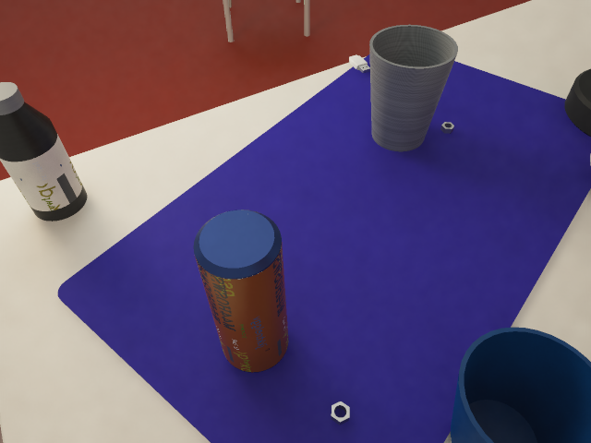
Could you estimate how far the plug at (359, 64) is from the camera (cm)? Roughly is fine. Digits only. 65
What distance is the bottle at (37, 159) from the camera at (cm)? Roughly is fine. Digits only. 43
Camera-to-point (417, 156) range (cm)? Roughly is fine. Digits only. 53
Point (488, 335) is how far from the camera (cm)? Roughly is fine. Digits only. 30
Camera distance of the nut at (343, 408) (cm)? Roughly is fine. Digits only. 34
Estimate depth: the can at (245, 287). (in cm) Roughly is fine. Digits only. 28
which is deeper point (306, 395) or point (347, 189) point (347, 189)
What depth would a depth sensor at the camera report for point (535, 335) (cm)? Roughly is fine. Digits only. 30
